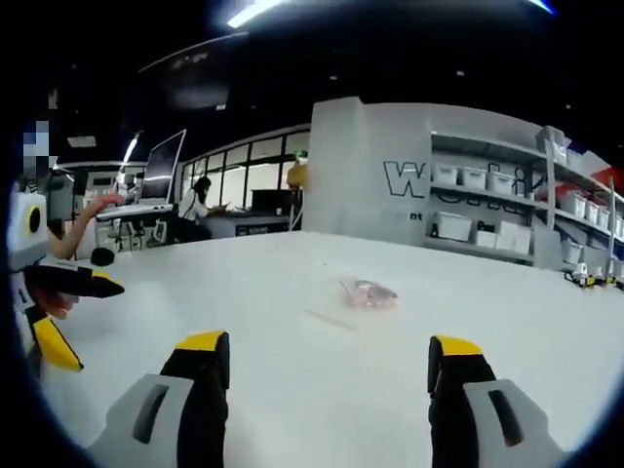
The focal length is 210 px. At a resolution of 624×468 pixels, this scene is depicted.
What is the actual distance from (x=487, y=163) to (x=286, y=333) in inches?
120.98

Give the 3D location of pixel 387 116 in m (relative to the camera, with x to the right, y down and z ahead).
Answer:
(0.929, -1.842, 2.479)

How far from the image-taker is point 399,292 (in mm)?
368

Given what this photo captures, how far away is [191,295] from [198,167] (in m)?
6.335

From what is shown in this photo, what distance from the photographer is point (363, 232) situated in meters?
2.802

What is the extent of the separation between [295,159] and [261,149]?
1.025m

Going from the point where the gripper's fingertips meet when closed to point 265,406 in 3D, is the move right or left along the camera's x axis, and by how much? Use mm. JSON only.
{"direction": "left", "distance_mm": 54}

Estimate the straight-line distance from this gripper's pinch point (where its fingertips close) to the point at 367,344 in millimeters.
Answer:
105

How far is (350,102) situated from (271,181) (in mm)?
2297

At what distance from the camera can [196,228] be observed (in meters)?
2.250

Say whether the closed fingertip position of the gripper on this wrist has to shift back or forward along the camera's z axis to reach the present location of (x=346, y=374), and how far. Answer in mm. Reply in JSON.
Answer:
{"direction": "forward", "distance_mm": 31}

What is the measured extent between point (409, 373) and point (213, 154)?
6.173 m

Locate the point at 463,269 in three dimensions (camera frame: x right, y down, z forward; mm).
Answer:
(464, 87, 566)

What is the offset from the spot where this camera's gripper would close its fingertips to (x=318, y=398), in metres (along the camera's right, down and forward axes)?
(-0.015, 0.067, 0.001)

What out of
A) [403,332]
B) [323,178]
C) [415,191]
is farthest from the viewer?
[323,178]

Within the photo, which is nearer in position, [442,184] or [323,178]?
[442,184]

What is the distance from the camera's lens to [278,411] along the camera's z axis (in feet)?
0.360

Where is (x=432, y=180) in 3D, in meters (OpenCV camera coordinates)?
(1.185, -0.680, 1.949)

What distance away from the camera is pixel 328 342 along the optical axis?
20.9 cm

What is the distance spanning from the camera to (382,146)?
101.31 inches

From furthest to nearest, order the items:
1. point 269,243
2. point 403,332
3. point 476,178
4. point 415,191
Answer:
point 415,191
point 476,178
point 269,243
point 403,332

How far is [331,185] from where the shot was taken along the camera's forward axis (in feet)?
9.252

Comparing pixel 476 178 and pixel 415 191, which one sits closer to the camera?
pixel 476 178

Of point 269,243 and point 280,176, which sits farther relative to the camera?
point 280,176

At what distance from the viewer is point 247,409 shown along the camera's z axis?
0.346ft

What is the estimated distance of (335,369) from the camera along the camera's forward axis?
0.545 feet

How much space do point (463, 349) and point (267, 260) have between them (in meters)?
0.495
